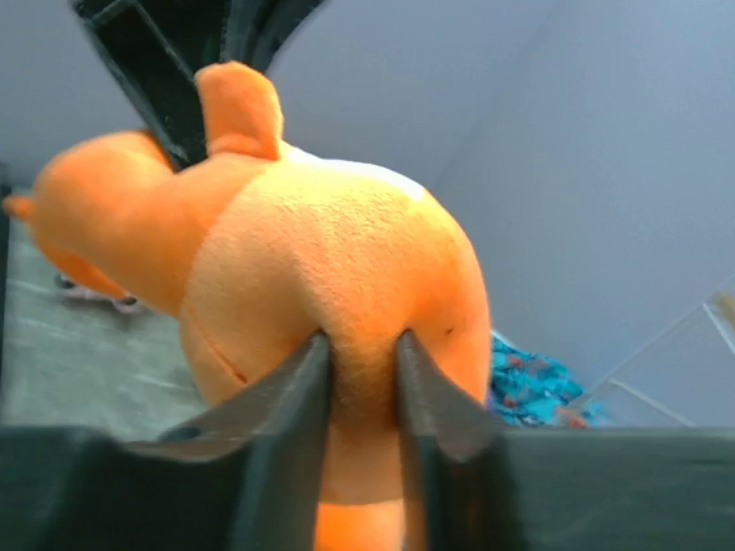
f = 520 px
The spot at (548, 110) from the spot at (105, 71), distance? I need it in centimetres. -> 66.7 centimeters
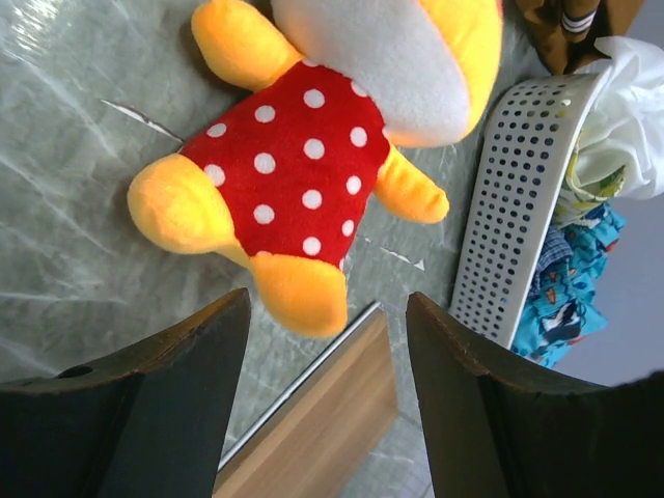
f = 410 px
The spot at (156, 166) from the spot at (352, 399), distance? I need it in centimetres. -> 28.2 centimeters
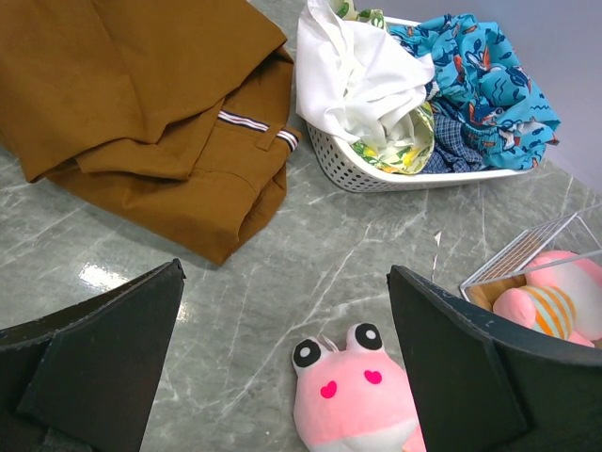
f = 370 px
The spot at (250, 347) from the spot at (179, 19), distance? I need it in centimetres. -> 36.7 centimeters
